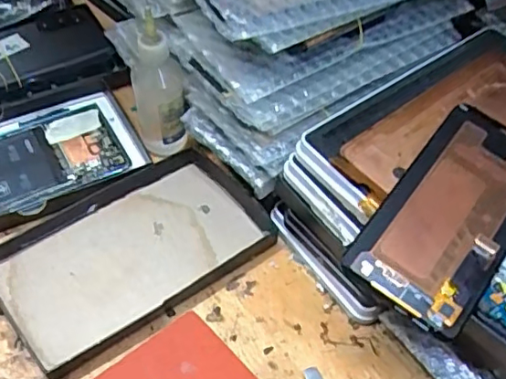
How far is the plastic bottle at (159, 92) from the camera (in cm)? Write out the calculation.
Edges: (146, 10), (170, 155)
Real span: about 10.2 cm
Span in the image = sqrt((170 - 146)^2 + (155 - 10)^2) = 147 px
Focal length: about 590 px
Depth = focal length * real span / span in the image = 590 * 10.2 / 147 = 40.9 cm
